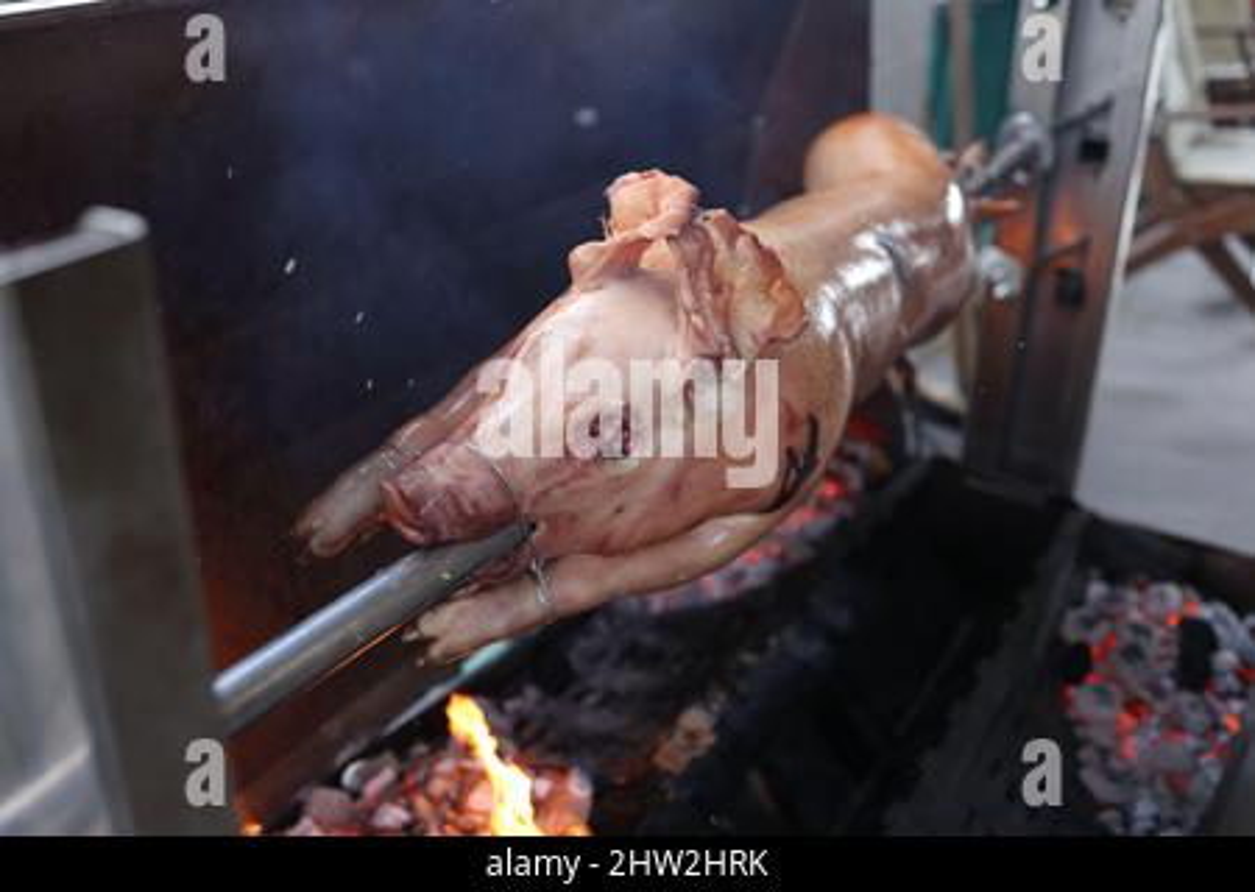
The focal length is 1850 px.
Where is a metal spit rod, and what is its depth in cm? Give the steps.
Position in the image: (352, 625)
Endpoints: (218, 706), (520, 525)
Apparent span = sqrt((520 - 218)^2 + (706 - 525)^2) = 352 px
Physical span ≈ 23.7 cm
Distance = focal length * physical span / apparent span = 1850 * 23.7 / 352 = 124.6 cm
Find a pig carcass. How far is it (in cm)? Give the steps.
Position in the image: (698, 333)
Endpoints: (319, 556), (955, 182)
Apparent span = sqrt((955 - 319)^2 + (556 - 182)^2) = 738 px
Physical span ≈ 58.4 cm
Distance = focal length * physical span / apparent span = 1850 * 58.4 / 738 = 146.4 cm
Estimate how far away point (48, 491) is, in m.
0.98
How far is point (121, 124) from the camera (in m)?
1.48
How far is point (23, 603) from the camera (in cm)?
99.4
